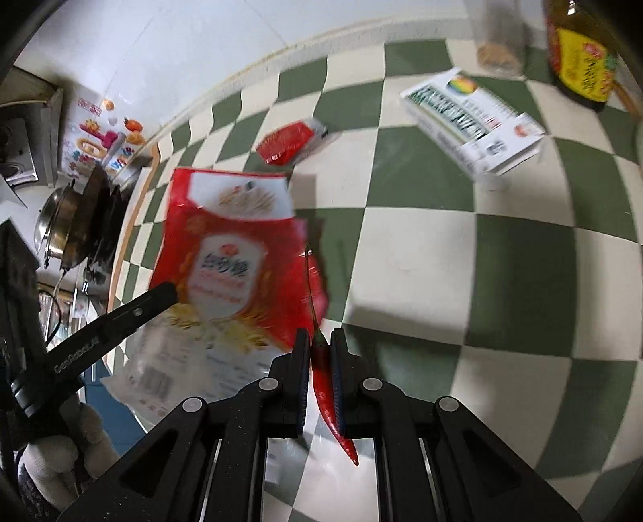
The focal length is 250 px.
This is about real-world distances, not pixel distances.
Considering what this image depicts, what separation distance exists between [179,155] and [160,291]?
379 millimetres

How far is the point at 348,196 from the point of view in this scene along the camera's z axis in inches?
6.94

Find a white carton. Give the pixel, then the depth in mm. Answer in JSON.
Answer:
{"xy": [474, 120], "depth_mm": 121}

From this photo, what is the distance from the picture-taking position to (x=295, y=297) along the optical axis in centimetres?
15.6

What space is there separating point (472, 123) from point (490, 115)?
0.062ft

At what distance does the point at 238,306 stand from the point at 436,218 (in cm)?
13.4

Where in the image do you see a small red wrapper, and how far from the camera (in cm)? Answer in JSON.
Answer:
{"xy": [287, 142], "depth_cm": 20.6}

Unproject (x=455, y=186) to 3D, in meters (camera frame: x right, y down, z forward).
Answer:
(0.091, -0.057, 0.139)

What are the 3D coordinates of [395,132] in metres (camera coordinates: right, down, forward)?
(0.063, -0.114, 0.172)

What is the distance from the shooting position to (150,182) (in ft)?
1.443

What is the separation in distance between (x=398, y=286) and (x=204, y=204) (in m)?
0.148

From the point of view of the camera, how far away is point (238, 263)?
0.155 meters

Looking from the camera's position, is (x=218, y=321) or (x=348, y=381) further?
(x=218, y=321)

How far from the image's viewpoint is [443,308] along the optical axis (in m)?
0.127

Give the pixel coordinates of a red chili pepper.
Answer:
(325,385)

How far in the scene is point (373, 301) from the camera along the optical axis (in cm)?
14.8

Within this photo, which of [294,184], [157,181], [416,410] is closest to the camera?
[416,410]

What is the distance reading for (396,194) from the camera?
6.26 inches

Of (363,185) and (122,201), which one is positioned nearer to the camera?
(363,185)

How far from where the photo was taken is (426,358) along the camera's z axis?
12.5 cm
